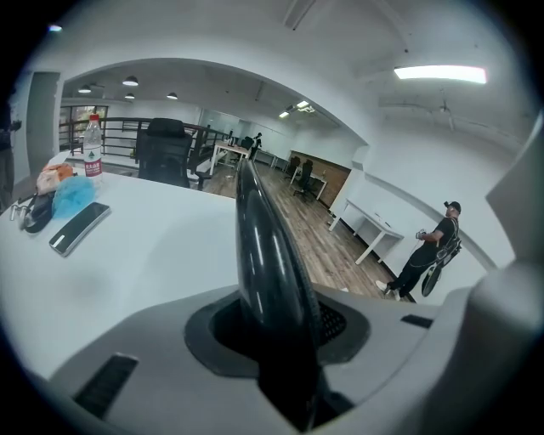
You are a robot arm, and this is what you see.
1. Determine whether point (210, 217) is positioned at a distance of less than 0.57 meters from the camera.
yes
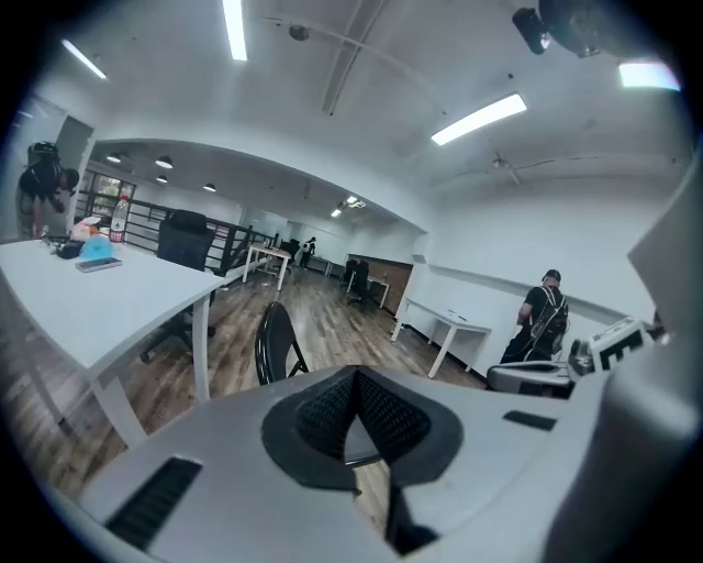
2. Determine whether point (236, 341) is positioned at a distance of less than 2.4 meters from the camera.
yes
